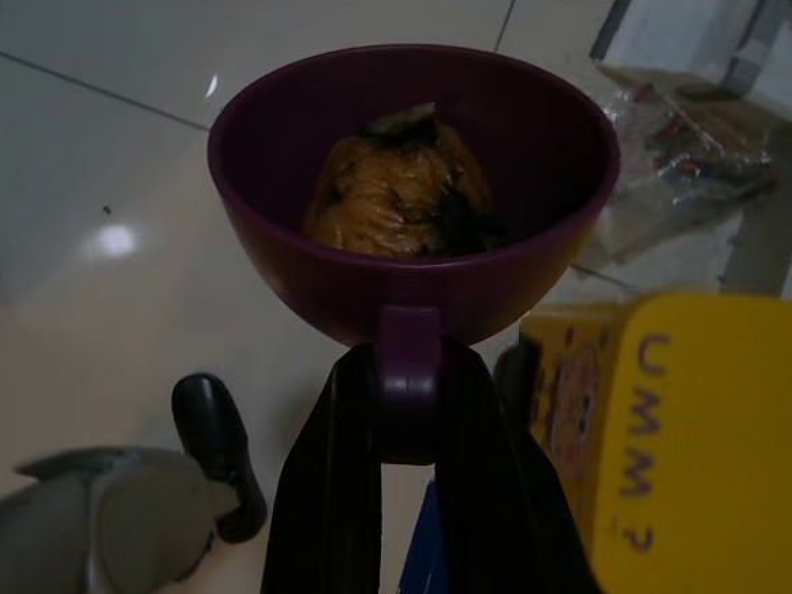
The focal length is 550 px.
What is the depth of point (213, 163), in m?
0.117
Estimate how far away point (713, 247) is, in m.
0.606
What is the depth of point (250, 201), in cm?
14.1
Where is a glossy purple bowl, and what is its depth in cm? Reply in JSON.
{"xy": [337, 89], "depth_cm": 15.9}
